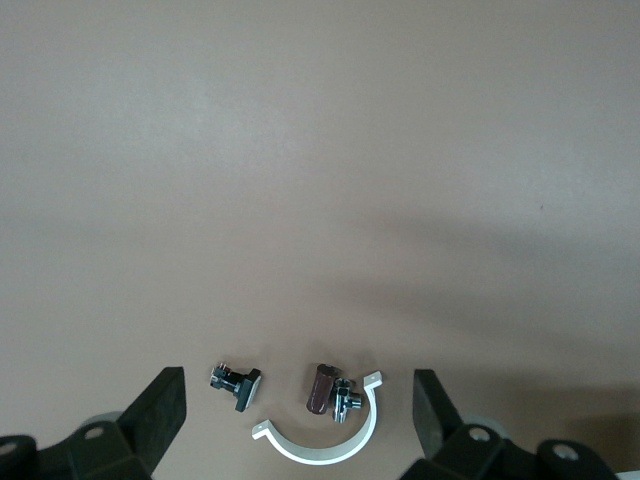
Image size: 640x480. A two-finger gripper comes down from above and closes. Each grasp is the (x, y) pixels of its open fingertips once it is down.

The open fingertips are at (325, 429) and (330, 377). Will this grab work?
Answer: No

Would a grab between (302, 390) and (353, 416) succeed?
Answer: Yes

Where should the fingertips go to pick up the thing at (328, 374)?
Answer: [[332, 422], [336, 364]]

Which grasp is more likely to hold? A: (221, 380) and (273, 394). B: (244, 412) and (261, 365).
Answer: B

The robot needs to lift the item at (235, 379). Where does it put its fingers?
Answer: [[209, 391], [268, 379]]

